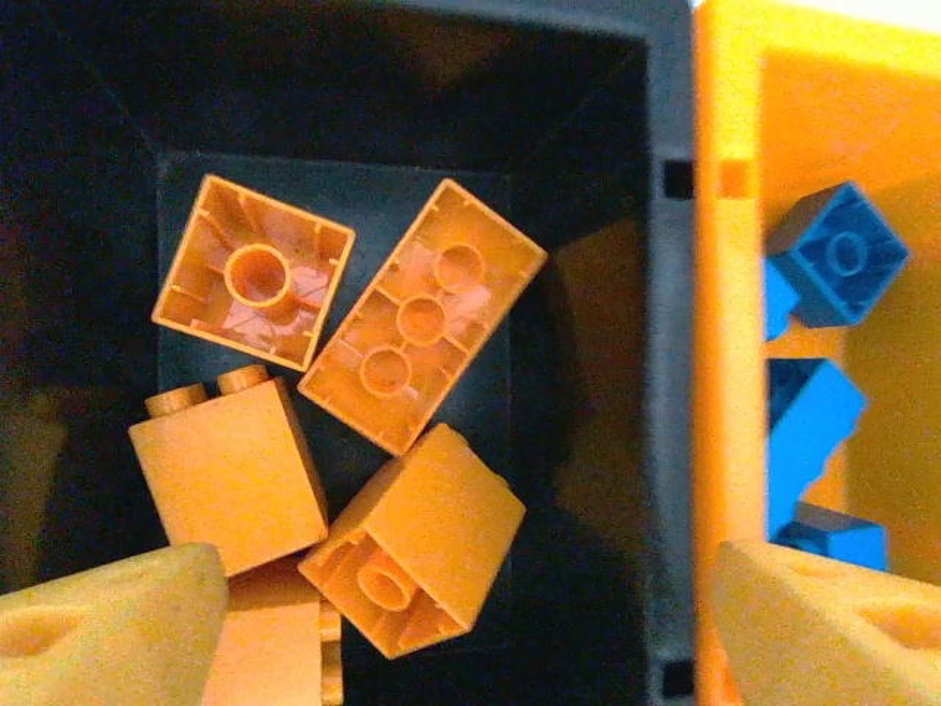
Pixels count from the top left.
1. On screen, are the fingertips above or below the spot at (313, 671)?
above
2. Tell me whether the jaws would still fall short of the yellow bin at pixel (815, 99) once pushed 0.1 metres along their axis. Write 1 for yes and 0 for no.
0
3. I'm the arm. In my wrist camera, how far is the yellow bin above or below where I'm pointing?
0.068 metres up
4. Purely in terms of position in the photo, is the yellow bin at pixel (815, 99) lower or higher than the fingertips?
higher
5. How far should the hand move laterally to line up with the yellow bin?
0.076 metres to the right
